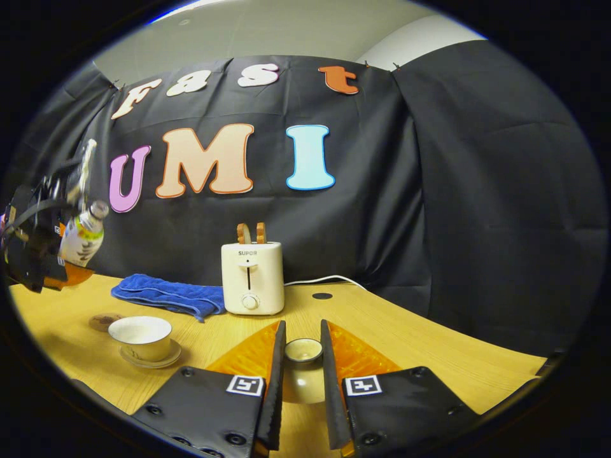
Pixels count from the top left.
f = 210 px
How far is the wooden table at (407,343) from me, looking through this camera, in millimetres?
Around 238 mm

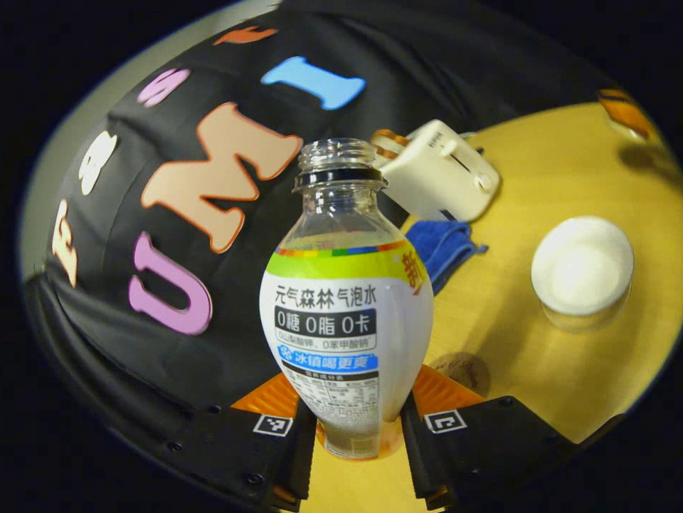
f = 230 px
How far is the point at (472,244) from me, looking through this camera, in millimetres?
Around 282 mm

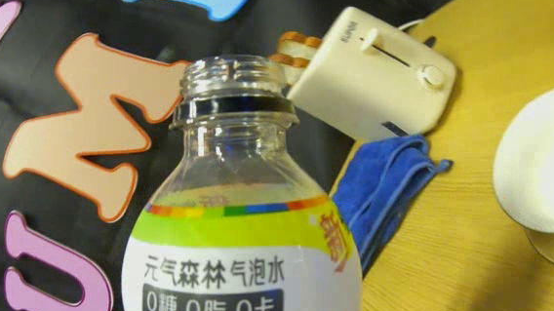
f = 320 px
How far is the point at (453,305) from me, looking through this camera, in millimetres?
Around 178 mm

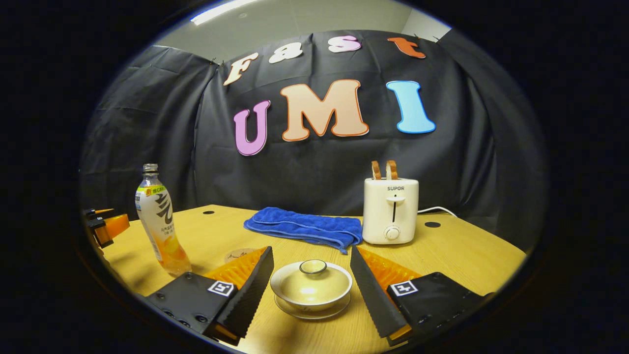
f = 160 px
How far is the lidded teacup at (311,287) from me, looking through this camera, in millimetres?
Around 127 mm

